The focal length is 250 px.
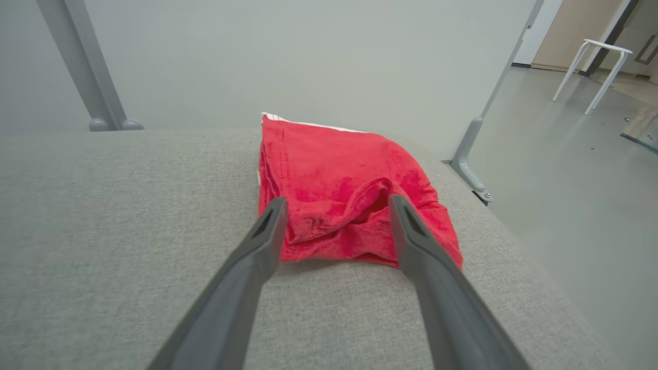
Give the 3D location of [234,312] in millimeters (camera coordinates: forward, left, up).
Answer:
(64, 24, -33)

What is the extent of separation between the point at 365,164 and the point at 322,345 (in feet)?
0.426

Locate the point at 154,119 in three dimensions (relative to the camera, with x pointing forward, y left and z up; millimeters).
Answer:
(554, 390, 144)

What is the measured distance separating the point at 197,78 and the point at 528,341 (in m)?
0.629

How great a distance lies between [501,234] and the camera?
0.227 m

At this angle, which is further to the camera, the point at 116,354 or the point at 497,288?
the point at 497,288

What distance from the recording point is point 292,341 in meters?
0.137

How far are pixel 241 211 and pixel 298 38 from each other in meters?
0.448

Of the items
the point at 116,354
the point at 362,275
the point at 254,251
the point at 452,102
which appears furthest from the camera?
the point at 452,102

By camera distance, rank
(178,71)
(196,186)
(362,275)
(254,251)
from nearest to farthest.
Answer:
(254,251), (362,275), (196,186), (178,71)

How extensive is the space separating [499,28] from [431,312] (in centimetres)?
78.7

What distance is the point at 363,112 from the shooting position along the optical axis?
0.664m

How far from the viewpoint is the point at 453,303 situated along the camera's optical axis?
64mm

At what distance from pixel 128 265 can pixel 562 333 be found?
283mm

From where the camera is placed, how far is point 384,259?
180 mm

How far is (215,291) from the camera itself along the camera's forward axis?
0.218ft

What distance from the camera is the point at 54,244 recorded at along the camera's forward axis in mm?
162

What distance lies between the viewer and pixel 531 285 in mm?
184

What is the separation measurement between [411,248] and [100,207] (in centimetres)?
23.3

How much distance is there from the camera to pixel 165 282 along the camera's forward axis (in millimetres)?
153

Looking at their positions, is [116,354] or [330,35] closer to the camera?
[116,354]

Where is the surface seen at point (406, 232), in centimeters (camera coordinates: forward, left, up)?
(8.9, -2.7, -1.7)

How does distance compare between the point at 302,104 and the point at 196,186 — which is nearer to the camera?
the point at 196,186
